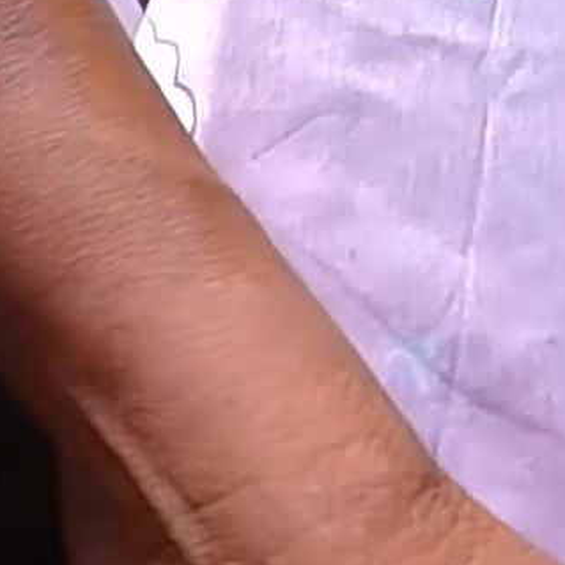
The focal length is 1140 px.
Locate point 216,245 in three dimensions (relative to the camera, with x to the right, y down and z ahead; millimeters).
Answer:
(-11, -6, 188)

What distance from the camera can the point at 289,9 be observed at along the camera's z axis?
27.4 centimetres

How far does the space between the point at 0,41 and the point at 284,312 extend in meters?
0.073

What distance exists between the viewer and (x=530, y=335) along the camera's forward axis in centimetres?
25.4

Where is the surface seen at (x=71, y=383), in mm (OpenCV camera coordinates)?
(-36, 17, 194)

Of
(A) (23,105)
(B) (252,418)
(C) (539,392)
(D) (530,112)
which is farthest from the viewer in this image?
(D) (530,112)

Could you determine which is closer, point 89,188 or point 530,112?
point 89,188

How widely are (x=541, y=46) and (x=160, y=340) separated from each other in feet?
0.476

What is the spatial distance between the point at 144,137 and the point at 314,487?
0.068 m

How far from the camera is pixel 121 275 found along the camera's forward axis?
186mm

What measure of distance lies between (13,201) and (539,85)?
14.1 cm

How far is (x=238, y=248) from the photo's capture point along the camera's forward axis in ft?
0.618

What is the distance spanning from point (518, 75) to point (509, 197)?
0.033 meters

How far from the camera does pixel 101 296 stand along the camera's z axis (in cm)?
18.7

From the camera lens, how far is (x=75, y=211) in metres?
0.190

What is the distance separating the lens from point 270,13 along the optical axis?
0.272 metres

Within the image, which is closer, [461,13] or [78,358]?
[78,358]

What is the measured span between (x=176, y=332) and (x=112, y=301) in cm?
1.3

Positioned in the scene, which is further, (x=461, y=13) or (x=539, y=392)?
(x=461, y=13)

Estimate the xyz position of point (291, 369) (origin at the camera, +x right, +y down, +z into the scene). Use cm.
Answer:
(0.1, 1.3, 17.5)

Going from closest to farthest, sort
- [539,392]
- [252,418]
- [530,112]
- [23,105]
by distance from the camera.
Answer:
[252,418] → [23,105] → [539,392] → [530,112]

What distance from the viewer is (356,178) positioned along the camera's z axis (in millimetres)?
261

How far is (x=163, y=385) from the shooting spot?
0.181m
